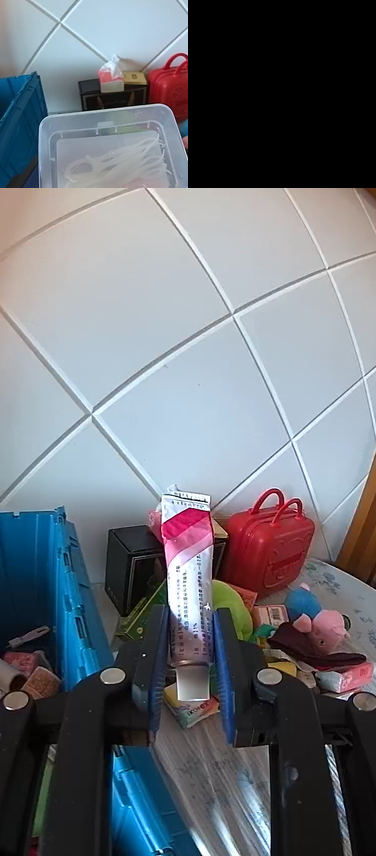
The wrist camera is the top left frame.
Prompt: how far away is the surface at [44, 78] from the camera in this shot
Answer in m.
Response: Maybe 0.858 m.

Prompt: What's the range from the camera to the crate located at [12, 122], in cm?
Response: Maybe 41.2 cm.

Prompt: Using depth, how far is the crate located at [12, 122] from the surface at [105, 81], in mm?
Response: Straight line: 386 mm.

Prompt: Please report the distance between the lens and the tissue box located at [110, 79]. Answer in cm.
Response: The camera is 68.8 cm from the tissue box located at [110, 79].

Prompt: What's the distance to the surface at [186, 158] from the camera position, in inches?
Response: Looks like 3.7 in.

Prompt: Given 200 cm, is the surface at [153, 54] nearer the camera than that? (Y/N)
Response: Y

